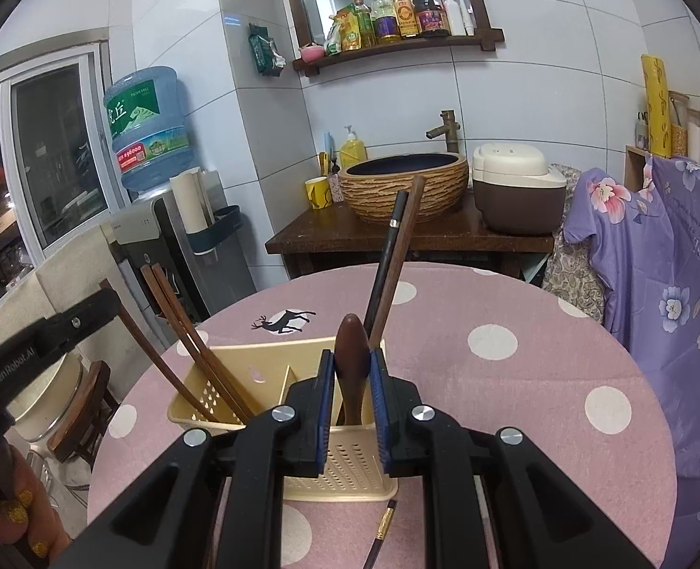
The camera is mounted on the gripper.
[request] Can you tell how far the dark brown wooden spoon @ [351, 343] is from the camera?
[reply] 12 cm.
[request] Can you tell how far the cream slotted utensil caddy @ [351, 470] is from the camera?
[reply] 17 cm.
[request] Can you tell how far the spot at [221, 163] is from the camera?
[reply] 82 cm.
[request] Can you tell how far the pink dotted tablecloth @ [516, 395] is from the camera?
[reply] 27 cm.
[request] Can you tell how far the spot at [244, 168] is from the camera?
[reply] 80 cm.
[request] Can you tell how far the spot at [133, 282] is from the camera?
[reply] 85 cm.
